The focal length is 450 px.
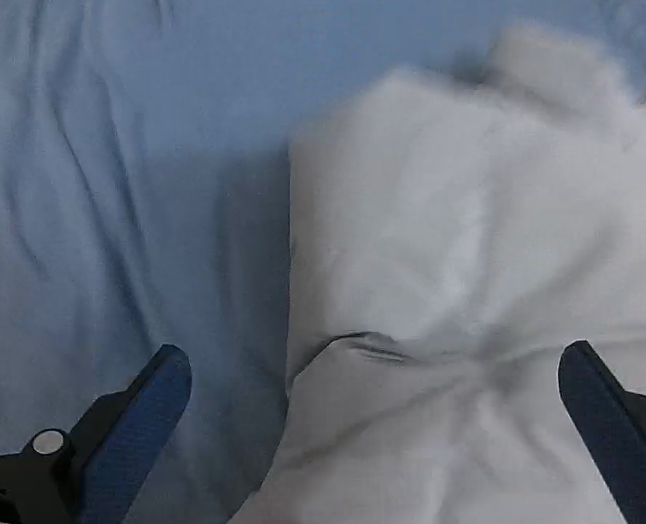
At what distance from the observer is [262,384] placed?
0.231m

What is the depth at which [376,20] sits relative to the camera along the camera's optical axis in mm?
360

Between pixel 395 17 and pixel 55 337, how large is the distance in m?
0.373

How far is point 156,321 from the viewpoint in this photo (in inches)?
9.36

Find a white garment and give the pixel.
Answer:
[489,313]

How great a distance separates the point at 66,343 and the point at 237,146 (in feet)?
0.540

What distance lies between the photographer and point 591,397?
0.082 m

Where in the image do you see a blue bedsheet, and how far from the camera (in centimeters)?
(30,138), 26.9 centimeters

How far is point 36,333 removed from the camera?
0.729ft

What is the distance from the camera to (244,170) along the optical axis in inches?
11.06

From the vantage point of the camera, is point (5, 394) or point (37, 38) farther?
point (37, 38)

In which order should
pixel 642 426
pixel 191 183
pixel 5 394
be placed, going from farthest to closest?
1. pixel 191 183
2. pixel 5 394
3. pixel 642 426

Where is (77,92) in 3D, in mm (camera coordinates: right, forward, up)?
(-189, 287, 122)

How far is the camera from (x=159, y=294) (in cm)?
24.4

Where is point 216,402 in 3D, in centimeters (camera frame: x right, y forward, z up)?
(-5.6, 22.2, -7.3)

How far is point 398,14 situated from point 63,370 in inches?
15.38

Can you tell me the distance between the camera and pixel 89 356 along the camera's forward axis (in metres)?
0.223

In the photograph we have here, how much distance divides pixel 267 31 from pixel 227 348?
257 millimetres

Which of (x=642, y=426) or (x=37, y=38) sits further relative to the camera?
(x=37, y=38)
